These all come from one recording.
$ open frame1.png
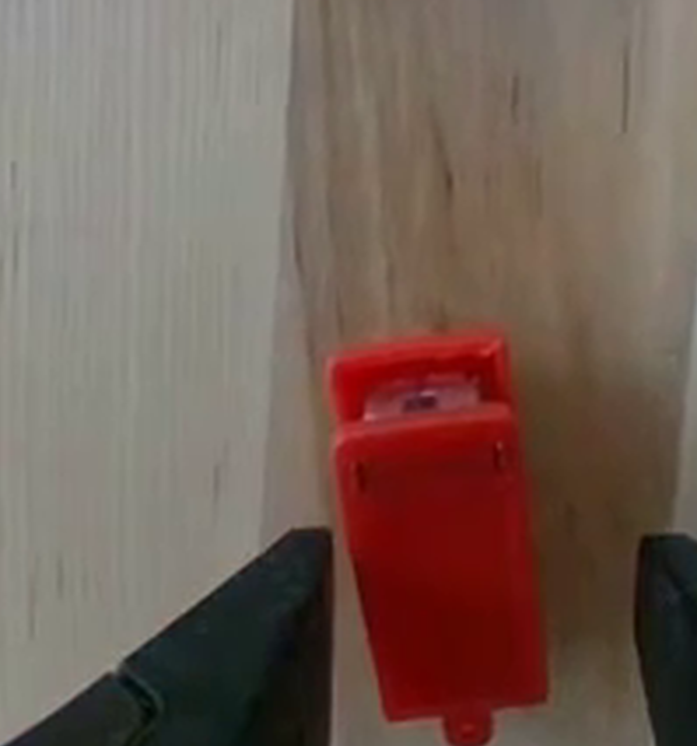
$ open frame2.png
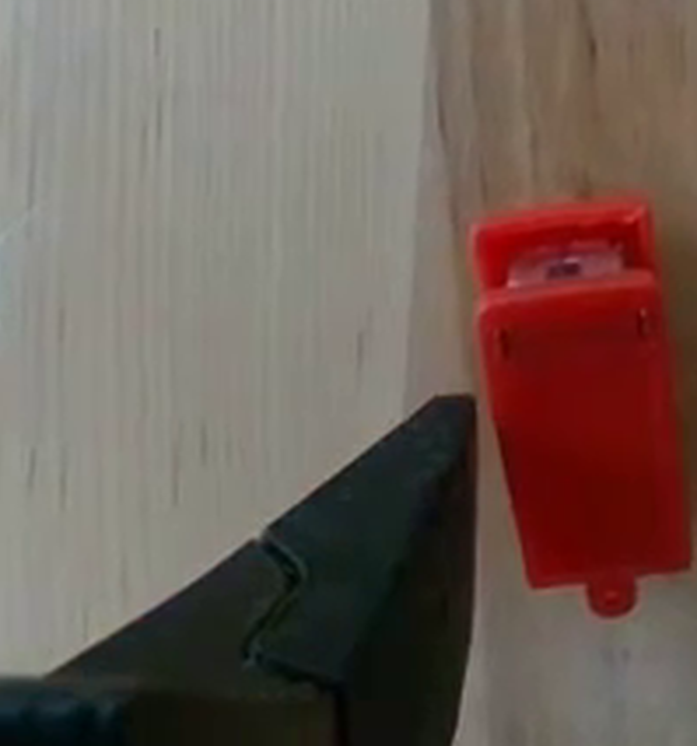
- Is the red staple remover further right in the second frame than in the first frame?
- Yes.
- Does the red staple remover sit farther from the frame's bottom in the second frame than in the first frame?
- Yes.
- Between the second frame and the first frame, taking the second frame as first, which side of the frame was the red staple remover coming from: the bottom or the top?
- The top.
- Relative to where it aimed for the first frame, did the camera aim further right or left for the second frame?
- Left.
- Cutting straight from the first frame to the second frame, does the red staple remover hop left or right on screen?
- Right.
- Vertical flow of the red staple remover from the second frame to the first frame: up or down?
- Down.
